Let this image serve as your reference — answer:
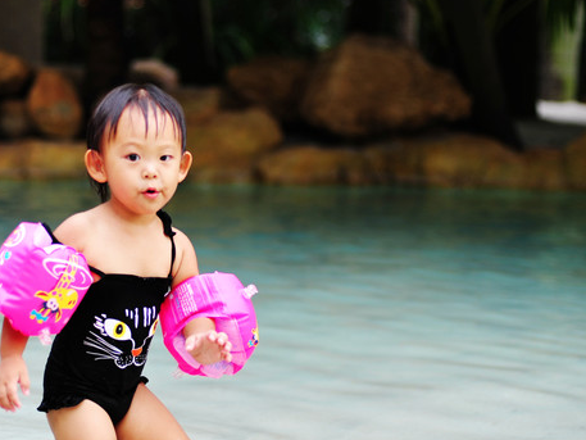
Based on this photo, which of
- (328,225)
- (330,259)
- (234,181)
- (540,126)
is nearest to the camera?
(330,259)

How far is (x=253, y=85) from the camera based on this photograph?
13040 mm

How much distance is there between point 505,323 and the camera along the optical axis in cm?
503

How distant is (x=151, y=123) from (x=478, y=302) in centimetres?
332

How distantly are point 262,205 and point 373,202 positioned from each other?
1130 millimetres

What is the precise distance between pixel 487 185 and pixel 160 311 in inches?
350

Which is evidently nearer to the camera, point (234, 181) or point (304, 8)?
point (234, 181)

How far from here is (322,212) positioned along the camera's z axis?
29.8ft

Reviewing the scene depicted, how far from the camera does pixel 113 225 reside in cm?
263

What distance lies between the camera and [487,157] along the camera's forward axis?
11429mm

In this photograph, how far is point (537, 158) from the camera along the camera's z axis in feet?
37.3

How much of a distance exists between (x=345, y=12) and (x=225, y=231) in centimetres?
1450

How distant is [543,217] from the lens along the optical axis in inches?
358

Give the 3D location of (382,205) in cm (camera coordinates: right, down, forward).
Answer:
(78, -12, 964)

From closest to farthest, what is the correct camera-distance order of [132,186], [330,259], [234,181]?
[132,186]
[330,259]
[234,181]

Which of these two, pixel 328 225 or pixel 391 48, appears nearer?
pixel 328 225

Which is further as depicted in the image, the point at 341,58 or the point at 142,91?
the point at 341,58

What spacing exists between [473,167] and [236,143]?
2.48 metres

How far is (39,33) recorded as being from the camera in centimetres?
1444

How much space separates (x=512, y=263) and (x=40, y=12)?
9.55 meters

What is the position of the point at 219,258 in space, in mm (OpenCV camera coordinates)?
(-437, 230, 6515)

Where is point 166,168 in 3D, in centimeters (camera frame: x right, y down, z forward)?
(-30, -12, 256)

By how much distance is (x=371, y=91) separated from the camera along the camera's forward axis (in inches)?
465
